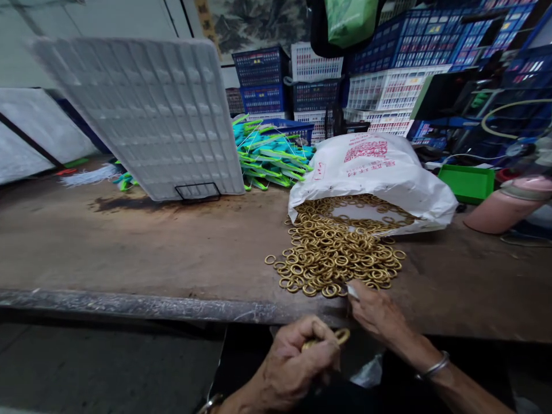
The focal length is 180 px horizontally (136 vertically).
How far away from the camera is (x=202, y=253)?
48.0 cm

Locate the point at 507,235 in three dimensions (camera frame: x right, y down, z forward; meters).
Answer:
(0.600, 0.097, 0.463)

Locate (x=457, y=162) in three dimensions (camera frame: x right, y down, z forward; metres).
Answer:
(0.826, -0.271, 0.812)

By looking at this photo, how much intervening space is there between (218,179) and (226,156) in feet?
0.41

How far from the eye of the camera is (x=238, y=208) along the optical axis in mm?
661

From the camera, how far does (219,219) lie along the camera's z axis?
614mm

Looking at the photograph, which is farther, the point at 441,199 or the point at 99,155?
the point at 99,155

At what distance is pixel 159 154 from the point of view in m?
0.57

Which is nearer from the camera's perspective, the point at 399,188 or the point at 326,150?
the point at 399,188

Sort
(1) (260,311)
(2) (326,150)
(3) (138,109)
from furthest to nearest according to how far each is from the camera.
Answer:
1. (2) (326,150)
2. (3) (138,109)
3. (1) (260,311)

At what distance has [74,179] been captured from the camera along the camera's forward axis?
103.0cm

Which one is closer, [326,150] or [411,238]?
[411,238]

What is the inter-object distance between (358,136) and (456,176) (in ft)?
1.38

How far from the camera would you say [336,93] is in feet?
7.29

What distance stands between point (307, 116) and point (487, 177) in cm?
239.6

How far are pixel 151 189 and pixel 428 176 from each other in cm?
88.5

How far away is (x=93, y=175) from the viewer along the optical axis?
3.497ft

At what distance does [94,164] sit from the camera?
1.36 metres

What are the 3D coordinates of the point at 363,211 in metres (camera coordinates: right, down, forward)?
(0.291, 0.018, 0.593)

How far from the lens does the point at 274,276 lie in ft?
1.31

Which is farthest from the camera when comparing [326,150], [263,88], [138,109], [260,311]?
[263,88]

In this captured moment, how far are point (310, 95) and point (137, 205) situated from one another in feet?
8.60

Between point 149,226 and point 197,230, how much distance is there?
18.4 centimetres
